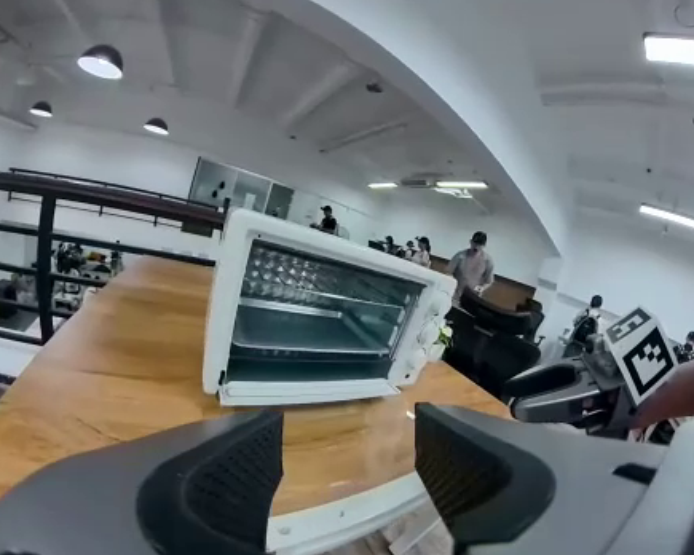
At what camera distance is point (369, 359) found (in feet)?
1.644

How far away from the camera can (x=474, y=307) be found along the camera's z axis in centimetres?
99.8

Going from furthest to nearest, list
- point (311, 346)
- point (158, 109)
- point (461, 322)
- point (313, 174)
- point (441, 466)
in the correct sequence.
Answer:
point (313, 174)
point (158, 109)
point (461, 322)
point (311, 346)
point (441, 466)

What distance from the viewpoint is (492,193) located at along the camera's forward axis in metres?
4.703

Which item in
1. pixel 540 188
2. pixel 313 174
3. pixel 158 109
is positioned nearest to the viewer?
pixel 540 188

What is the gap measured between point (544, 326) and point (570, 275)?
3.590ft

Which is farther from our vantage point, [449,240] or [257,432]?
[449,240]

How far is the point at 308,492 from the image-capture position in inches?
8.68

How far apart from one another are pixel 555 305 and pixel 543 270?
73.2 cm

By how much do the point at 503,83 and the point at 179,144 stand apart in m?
5.816

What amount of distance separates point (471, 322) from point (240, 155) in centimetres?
583.7

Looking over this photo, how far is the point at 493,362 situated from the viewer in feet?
3.363

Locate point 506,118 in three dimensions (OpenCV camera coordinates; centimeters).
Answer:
(155.5, -157.4, 188.4)

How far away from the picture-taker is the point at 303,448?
282 millimetres

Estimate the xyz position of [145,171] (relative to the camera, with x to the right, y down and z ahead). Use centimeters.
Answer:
(-430.2, -232.5, 409.0)

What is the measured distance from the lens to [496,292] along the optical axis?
464.5cm

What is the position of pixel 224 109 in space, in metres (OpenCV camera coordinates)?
(-2.695, -3.745, 4.413)

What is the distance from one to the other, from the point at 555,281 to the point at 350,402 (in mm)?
5232

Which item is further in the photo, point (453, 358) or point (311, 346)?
point (453, 358)

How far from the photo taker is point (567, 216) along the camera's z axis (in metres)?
3.423

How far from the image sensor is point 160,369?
0.318 metres

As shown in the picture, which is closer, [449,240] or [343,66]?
[343,66]

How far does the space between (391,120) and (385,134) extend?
477mm
